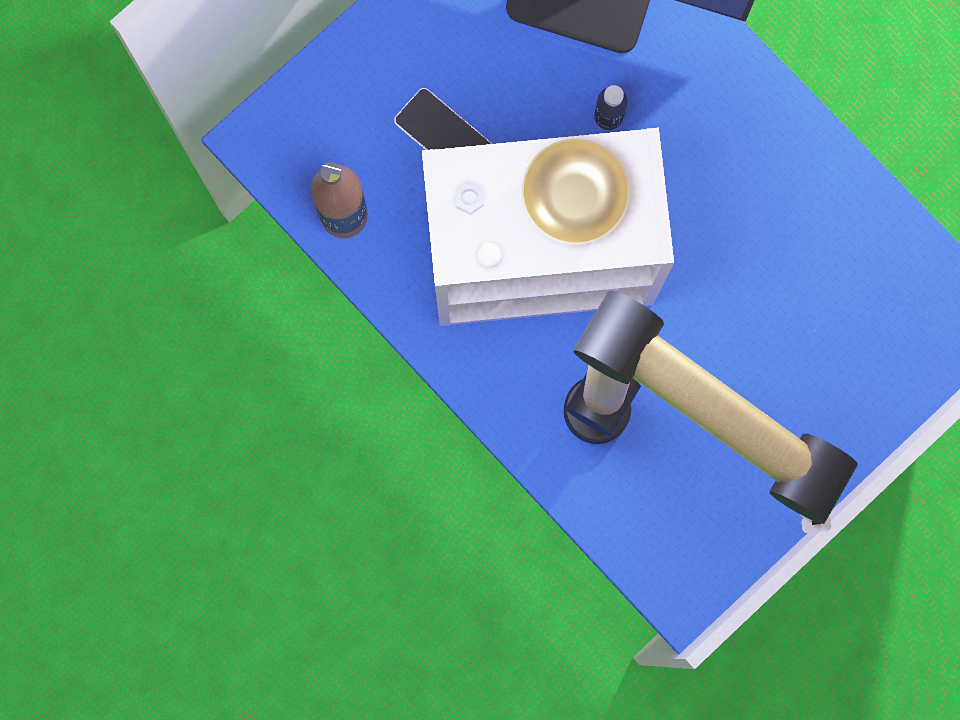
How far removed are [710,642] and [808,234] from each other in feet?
2.261

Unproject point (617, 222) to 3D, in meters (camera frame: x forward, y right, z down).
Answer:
(2.908, 0.192, -0.192)

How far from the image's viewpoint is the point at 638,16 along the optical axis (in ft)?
10.999

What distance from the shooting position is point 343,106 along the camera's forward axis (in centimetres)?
334.2

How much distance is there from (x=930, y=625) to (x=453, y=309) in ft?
4.565

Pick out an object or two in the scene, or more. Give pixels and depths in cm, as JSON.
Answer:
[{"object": "phone", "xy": [436, 124], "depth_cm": 332.9}, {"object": "bottle", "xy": [339, 200], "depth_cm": 309.9}]

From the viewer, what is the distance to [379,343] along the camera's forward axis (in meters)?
4.195

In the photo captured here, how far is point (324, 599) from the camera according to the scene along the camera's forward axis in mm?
4123

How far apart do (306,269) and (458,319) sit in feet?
3.276

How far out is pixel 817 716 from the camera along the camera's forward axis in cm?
409.2

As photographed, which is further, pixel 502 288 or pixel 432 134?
pixel 432 134

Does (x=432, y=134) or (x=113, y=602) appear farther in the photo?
(x=113, y=602)

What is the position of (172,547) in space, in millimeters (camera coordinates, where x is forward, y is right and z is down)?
(4138, -611, 372)

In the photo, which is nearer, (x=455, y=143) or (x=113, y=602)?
(x=455, y=143)

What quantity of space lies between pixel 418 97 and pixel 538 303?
0.386 meters

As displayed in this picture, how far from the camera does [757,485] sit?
3.257m

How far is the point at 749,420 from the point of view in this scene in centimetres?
258.2

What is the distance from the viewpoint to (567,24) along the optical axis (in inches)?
131.92
